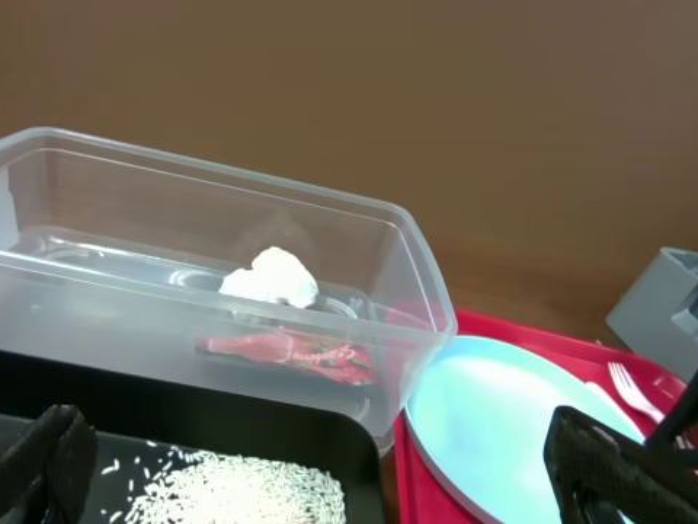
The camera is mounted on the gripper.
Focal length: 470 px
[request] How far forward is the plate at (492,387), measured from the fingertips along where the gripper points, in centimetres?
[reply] 23.4 cm
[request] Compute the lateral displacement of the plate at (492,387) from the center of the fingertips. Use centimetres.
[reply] right 14.1 cm
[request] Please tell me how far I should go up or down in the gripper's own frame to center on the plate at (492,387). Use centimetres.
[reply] down 19.1 cm
